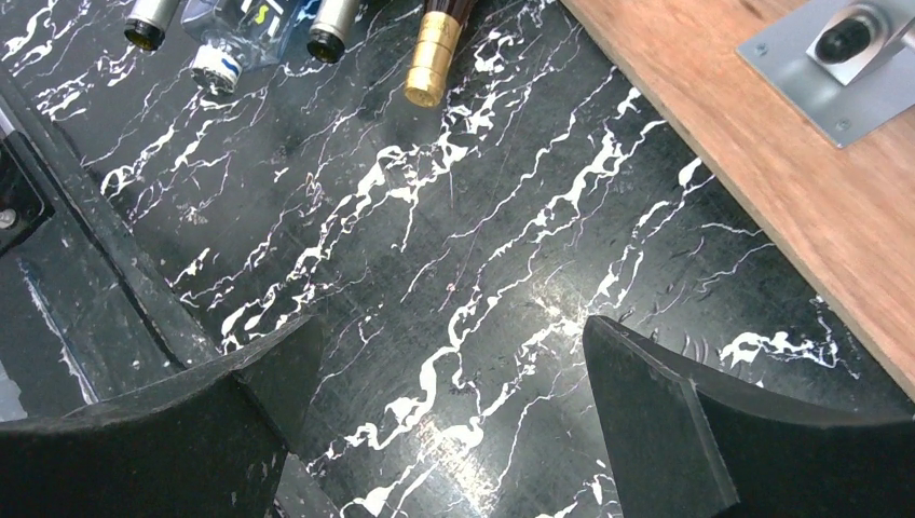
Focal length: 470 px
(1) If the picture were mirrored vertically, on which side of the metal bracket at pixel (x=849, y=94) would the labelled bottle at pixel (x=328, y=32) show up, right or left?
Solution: Left
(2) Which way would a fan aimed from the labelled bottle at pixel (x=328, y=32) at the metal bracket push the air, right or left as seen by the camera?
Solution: Right
